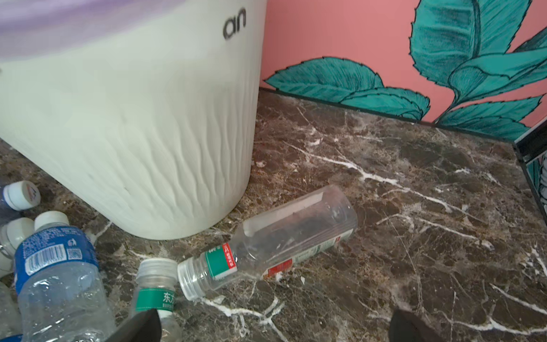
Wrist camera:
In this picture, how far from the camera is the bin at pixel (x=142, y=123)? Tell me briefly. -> About 0.149 metres.
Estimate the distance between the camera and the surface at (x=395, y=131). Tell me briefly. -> Approximately 0.450 metres.
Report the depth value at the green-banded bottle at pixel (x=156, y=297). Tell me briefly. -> About 0.225 metres.
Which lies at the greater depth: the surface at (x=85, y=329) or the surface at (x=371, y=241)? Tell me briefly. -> The surface at (x=371, y=241), by depth.
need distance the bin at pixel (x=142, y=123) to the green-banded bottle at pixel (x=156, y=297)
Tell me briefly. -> 0.165 metres or so.
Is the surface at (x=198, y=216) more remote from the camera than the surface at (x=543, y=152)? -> No
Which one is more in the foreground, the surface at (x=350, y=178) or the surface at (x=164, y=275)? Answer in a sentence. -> That would be the surface at (x=164, y=275).
